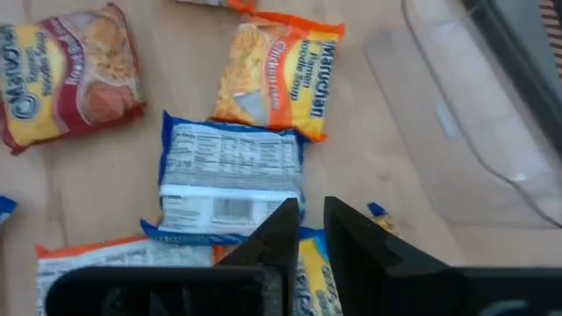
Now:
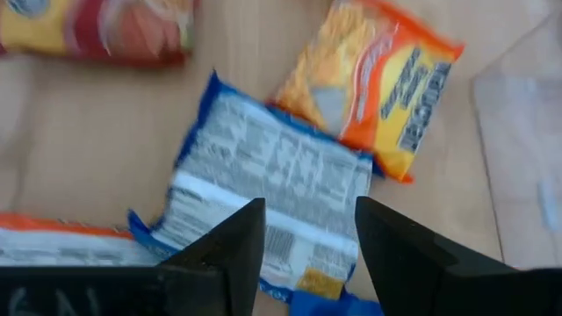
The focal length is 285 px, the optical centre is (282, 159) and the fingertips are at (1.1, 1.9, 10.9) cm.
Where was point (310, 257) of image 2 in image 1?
[266, 210]
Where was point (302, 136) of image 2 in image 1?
[239, 134]
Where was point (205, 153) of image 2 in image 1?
[175, 168]
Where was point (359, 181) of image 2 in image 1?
[286, 150]
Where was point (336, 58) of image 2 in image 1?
[247, 70]
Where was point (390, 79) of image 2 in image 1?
[290, 70]
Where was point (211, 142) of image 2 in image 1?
[177, 160]
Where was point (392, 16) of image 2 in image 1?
[280, 23]
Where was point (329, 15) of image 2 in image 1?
[234, 40]
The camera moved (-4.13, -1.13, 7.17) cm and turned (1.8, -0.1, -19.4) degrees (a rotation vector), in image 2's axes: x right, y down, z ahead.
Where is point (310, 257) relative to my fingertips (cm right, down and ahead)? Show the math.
In image 1: (266, 210)
Lens distortion: small
With the camera's turn undone = (266, 210) rotated by (-1.8, 0.1, 19.4) degrees = (249, 211)
Shift in x = 249 - 310 = -61 px
Pixels from centre = 249 - 282 = -33 px
Depth = (focal length × move right - pixels from centre × move ahead) / shift = (285 × (-4.13) - (-33) × 7.17) / (-61) = (-1177.05 - (-236.61)) / (-61) = -940.44 / (-61) = 15.4 cm
Right of the camera = (x - centre x) × depth / focal length = (310 - 282) × 15.4 / 285 = 1.5 cm
Down from the camera = (y - centre y) × depth / focal length = (257 - 159) × 15.4 / 285 = 5.3 cm
From the fingertips = (right, down, depth) - fingertips = (1.5, 5.3, 15.4) - (1.1, 1.9, 10.9) = (0.4, 3.4, 4.5) cm
Between the fingers? no
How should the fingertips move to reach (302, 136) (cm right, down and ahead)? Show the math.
In image 1: (239, 134)
Lens distortion: small
With the camera's turn undone = (239, 134) rotated by (-1.8, 0.1, 19.4) degrees = (249, 130)
Shift in x = 249 - 302 = -53 px
Pixels from centre = 249 - 282 = -33 px
Depth = (focal length × move right - pixels from centre × move ahead) / shift = (285 × (-4.13) - (-33) × 7.17) / (-53) = (-1177.05 - (-236.61)) / (-53) = -940.44 / (-53) = 17.7 cm
Right of the camera = (x - centre x) × depth / focal length = (302 - 282) × 17.7 / 285 = 1.2 cm
Down from the camera = (y - centre y) × depth / focal length = (136 - 159) × 17.7 / 285 = -1.4 cm
From the fingertips = (right, down, depth) - fingertips = (1.2, -1.4, 17.7) - (1.1, 1.9, 10.9) = (0.1, -3.3, 6.8) cm
Between the fingers? no
